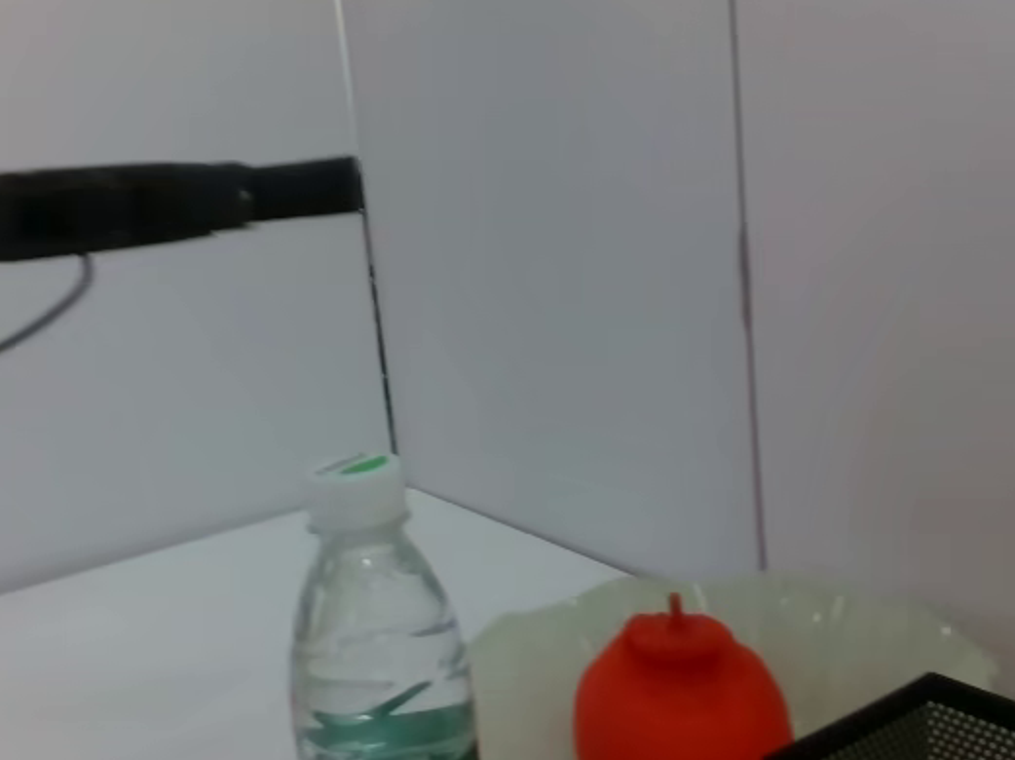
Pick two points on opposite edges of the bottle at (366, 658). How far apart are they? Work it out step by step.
Real size ≈ 5.4 cm
Edges: (291, 667), (461, 647)
Size in pixels = √((461 − 291)² + (667 − 647)²) = 171 px
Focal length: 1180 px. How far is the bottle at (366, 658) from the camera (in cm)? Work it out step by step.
Depth = focal length × real size / size in pixels = 1180 × 5.4 / 171 = 37.3 cm
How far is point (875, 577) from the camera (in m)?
0.557
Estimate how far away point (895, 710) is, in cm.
33.1
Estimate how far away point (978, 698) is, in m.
0.328
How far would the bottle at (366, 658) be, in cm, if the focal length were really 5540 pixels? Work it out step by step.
Depth = focal length × real size / size in pixels = 5540 × 5.4 / 171 = 174.9 cm
